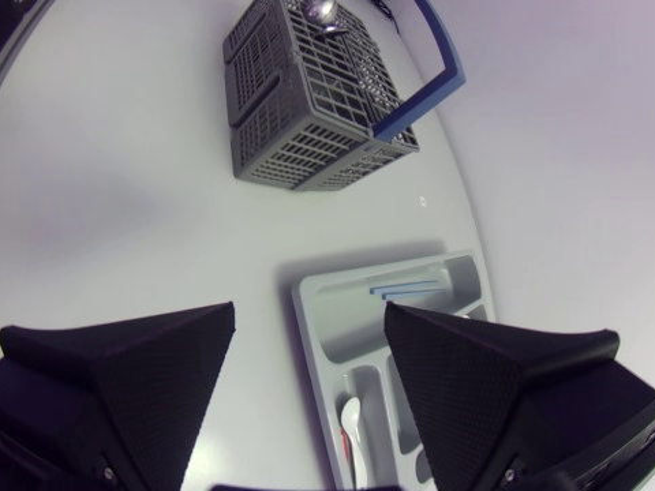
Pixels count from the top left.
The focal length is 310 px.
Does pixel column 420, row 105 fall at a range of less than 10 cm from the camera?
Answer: Nope
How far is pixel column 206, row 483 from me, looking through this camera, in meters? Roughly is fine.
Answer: Approximately 0.18 m
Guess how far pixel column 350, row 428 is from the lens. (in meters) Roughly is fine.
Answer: Approximately 0.28 m
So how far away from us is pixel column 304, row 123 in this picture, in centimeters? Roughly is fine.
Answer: Approximately 21 cm
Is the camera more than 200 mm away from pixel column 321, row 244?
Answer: Yep
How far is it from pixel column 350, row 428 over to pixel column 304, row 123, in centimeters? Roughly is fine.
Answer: Approximately 29 cm
